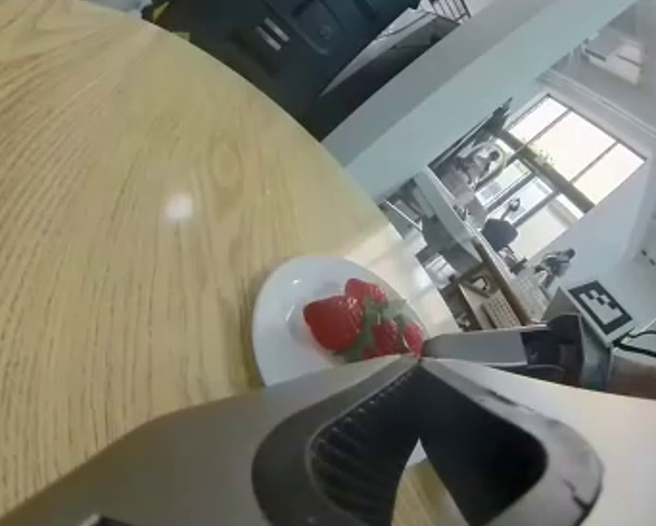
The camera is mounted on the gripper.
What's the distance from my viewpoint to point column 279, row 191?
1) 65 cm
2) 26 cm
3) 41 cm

2

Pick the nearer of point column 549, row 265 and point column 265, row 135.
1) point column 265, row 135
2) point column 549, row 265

1

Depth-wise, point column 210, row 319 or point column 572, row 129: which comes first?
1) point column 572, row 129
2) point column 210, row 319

2

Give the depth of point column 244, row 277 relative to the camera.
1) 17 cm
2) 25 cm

1

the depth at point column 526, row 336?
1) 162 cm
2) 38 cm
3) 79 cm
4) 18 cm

4

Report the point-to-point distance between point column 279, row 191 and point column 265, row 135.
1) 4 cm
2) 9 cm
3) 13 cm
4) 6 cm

2

